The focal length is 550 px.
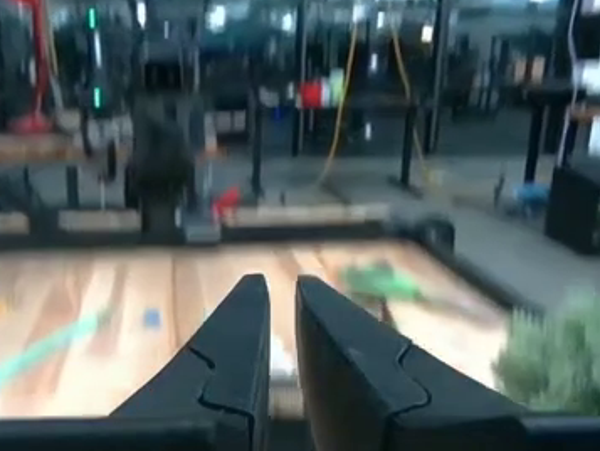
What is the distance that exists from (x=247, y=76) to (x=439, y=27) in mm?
1647

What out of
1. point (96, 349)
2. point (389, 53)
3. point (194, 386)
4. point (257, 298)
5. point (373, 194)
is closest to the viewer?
point (194, 386)

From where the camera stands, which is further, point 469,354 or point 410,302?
point 410,302

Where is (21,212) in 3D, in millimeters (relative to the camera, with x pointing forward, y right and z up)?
(687, -367, 16)

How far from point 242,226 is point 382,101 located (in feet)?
13.415

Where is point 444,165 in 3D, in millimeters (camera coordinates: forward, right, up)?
(4951, 1248, 527)

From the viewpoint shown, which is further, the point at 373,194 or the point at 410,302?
the point at 373,194

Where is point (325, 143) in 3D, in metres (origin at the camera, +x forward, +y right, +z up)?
(4.701, 0.202, 0.695)

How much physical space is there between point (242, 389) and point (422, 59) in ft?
16.107

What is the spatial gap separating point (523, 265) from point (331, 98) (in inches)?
78.74

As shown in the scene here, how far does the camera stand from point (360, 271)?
693 mm

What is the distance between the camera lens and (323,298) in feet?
0.312

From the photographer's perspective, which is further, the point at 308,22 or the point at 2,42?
the point at 308,22

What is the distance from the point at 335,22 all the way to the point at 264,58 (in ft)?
2.102

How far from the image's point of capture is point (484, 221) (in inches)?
153.57

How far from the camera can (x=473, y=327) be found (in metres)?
0.572

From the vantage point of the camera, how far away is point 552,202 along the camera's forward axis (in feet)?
11.475

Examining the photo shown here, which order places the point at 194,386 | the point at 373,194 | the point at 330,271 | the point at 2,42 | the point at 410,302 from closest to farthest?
the point at 194,386, the point at 410,302, the point at 330,271, the point at 2,42, the point at 373,194

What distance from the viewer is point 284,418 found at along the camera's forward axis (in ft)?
1.329

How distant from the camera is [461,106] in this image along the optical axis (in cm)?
482.5

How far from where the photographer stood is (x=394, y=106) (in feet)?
15.455

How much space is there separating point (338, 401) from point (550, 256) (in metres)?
3.476

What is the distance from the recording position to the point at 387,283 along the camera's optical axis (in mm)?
656
